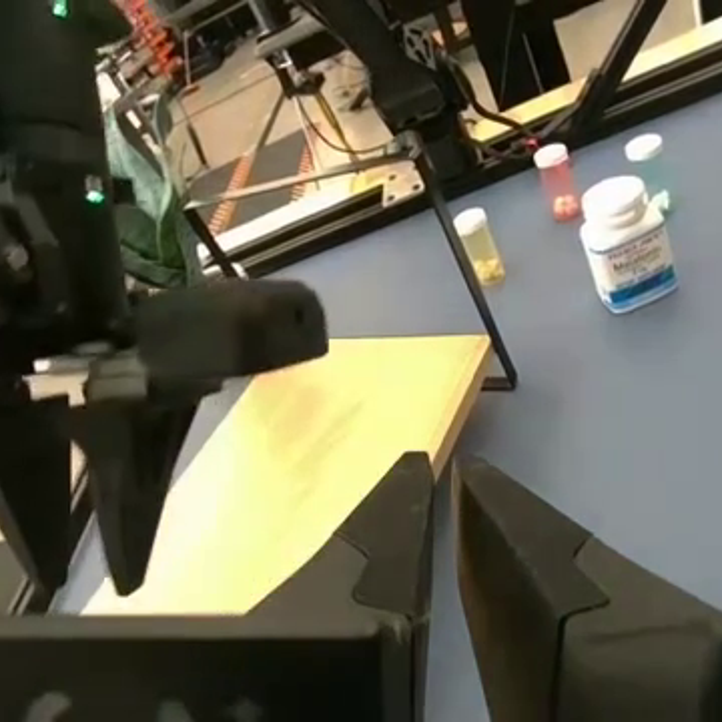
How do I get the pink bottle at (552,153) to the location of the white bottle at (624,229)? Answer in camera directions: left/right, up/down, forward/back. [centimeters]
right: 1.3 cm, down: 9.1 cm, back: 12.8 cm

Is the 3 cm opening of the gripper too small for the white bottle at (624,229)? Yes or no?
yes

